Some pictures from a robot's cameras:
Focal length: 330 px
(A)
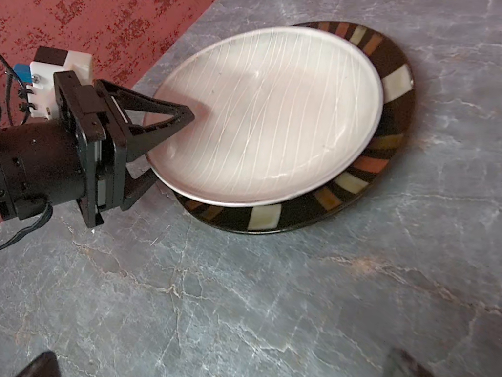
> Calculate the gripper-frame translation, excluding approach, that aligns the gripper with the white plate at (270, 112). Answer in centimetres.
Right by 5.5 centimeters, up by 0.5 centimeters
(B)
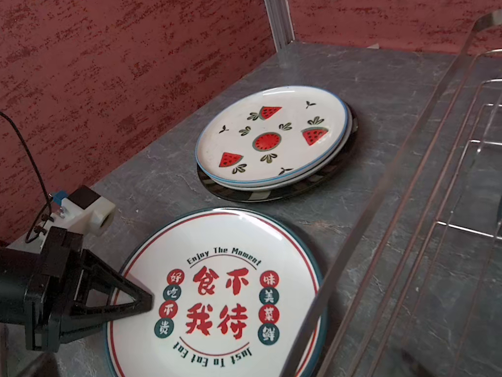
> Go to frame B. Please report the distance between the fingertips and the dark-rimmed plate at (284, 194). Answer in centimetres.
29.6 centimeters
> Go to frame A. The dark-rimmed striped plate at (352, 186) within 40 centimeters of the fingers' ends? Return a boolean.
True
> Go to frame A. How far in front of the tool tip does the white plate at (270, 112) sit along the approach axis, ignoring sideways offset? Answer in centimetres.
24.0 centimeters
